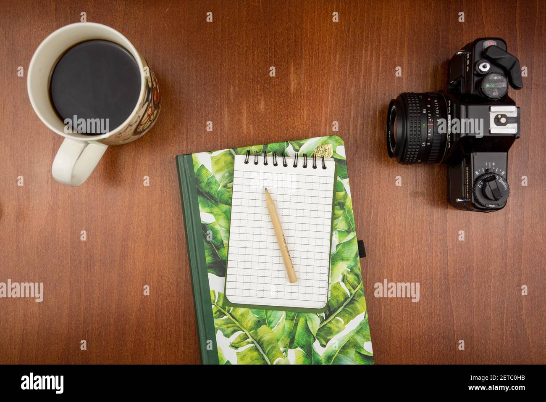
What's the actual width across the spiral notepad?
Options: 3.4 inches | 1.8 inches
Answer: 3.4 inches
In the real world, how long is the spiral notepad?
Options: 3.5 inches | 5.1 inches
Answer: 5.1 inches
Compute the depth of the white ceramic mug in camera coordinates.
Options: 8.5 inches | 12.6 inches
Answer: 12.6 inches
